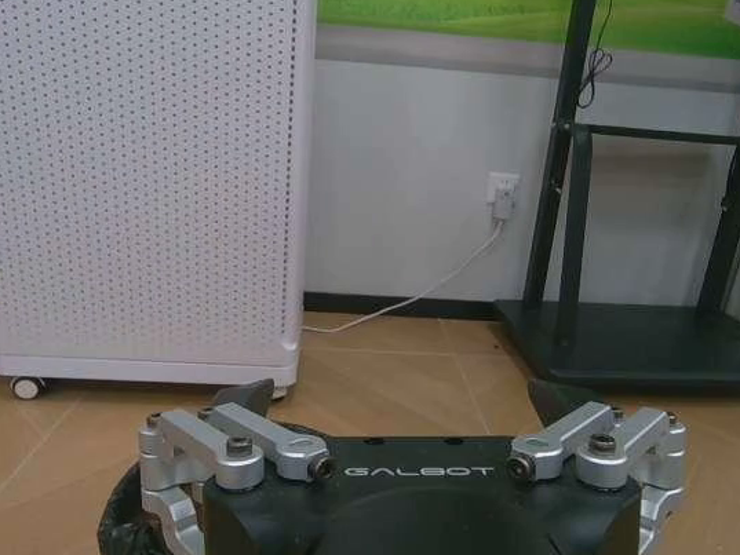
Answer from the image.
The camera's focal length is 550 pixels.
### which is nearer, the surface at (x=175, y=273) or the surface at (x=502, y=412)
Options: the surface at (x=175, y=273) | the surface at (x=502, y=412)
the surface at (x=175, y=273)

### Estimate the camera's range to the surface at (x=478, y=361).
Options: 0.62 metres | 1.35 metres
1.35 metres

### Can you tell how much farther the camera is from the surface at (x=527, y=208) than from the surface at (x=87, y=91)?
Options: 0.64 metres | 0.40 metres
0.64 metres

